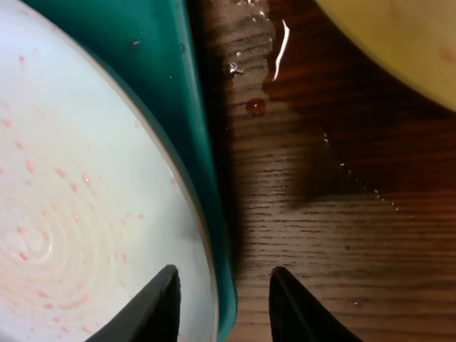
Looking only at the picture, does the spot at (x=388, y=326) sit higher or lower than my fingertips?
The spot at (x=388, y=326) is lower in the picture.

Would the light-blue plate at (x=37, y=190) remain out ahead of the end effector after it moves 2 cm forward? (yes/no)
Yes

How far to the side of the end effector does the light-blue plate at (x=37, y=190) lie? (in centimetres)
Probably 7 cm left.

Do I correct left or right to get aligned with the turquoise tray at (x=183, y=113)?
Left, that's it.

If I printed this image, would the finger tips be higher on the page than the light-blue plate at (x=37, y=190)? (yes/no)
No.

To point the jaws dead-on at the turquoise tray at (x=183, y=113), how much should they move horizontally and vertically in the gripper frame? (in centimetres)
It's 1 cm left and 5 cm up.

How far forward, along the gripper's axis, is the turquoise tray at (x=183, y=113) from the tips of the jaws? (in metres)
Roughly 0.02 m ahead of the tips.

